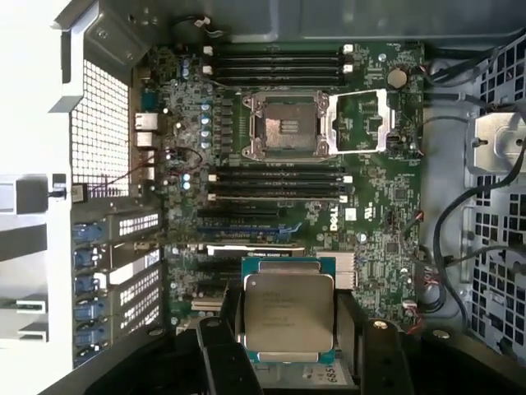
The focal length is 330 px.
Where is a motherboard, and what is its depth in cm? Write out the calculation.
Pixel: (289, 147)
Edges: (157, 187), (419, 183)
Apparent size = √((419 − 157)² + (187 − 183)²) = 262 px
Physical size ≈ 29.1 cm
Distance = focal length × physical size ÷ apparent size = 330 × 29.1 ÷ 262 = 36.7 cm
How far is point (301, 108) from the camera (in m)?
0.353
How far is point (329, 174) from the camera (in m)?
0.355
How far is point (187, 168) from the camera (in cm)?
36.4
